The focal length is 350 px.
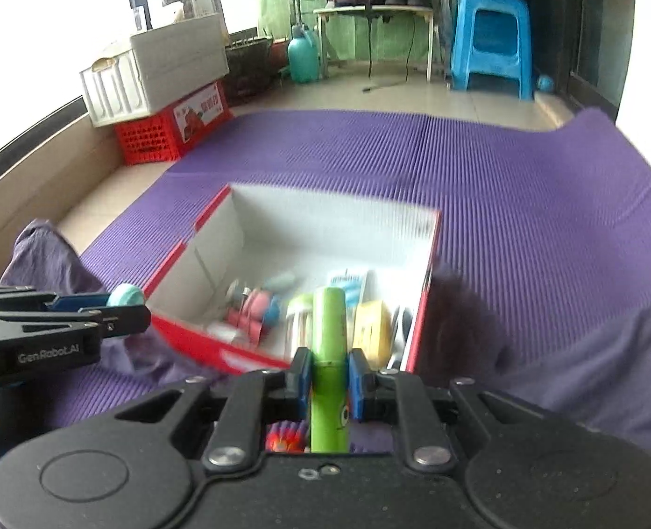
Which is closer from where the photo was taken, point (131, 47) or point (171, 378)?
point (171, 378)

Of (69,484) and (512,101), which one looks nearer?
(69,484)

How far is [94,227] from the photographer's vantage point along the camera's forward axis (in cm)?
67.8

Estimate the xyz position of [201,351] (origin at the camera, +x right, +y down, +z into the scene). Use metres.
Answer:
(-0.129, 0.090, 0.341)

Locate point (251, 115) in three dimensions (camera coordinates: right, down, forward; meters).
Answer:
(-0.242, -0.487, 1.046)

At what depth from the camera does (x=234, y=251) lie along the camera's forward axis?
1.603 ft

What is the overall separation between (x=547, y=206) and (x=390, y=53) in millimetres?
1266

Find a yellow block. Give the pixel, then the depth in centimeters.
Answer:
(372, 327), 35.6 centimeters

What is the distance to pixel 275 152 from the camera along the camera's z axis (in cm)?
80.2

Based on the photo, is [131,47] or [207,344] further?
[131,47]

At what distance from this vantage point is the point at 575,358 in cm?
26.6

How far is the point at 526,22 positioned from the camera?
91.1 centimetres

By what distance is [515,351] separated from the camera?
358mm

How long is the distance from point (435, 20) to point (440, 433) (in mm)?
1542

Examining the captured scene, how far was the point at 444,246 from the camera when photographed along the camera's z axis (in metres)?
0.50

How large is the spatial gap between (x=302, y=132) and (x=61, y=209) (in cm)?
71.0

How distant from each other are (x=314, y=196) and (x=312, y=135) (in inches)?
19.93

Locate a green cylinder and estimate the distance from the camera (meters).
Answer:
(330,353), 0.135 meters

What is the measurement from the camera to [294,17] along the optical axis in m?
1.30
